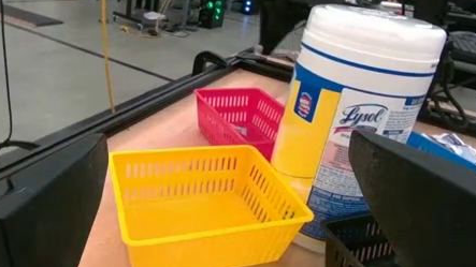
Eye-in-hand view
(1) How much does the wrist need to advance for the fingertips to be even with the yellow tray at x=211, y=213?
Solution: approximately 17.9 cm
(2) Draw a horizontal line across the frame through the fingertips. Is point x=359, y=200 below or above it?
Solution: below
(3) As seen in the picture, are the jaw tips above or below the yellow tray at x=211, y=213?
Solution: above
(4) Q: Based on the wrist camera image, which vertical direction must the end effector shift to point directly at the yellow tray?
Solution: down
